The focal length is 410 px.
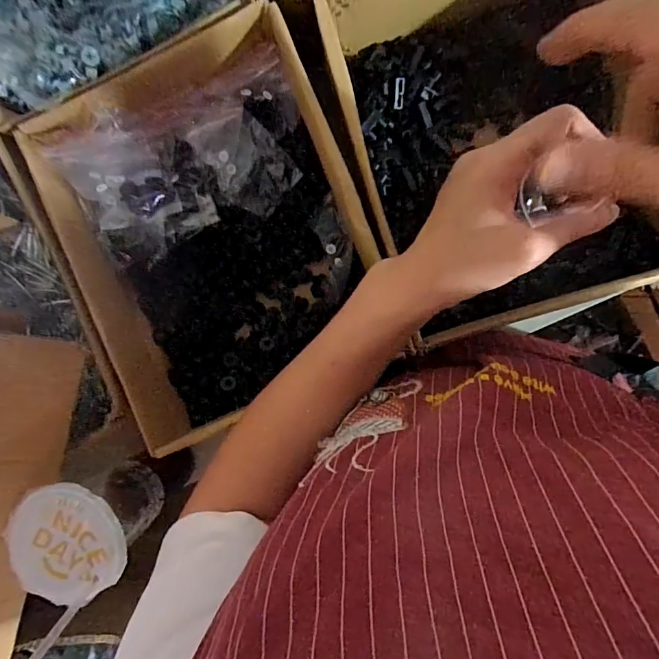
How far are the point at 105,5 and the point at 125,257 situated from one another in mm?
213

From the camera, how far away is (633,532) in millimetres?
147

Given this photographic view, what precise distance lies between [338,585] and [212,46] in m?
0.411

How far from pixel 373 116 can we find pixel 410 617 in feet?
1.340

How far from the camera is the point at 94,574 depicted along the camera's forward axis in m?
0.312

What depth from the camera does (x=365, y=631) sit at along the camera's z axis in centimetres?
15.0

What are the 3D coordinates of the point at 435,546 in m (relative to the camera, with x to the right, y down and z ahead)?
(0.045, 0.092, 0.174)

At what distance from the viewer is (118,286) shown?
407 mm

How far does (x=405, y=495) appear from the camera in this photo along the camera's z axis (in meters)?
0.191

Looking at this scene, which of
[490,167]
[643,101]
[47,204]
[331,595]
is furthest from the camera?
[47,204]

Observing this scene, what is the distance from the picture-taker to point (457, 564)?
0.168 m

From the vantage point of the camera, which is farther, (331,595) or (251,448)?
(251,448)

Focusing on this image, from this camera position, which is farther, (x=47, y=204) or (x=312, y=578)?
(x=47, y=204)

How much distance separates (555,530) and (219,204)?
0.391 metres

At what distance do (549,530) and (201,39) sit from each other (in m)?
0.425

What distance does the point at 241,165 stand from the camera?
1.434ft

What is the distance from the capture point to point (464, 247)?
0.789 feet

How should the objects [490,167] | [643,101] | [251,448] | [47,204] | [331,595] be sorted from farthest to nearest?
[47,204]
[251,448]
[490,167]
[643,101]
[331,595]

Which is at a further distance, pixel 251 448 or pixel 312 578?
pixel 251 448

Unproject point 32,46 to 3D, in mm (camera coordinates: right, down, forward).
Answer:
(-265, -252, 375)

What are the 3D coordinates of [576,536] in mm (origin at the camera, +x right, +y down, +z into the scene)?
(94, 79, 156)

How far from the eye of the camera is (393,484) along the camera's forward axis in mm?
194

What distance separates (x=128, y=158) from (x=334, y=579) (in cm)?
39.4
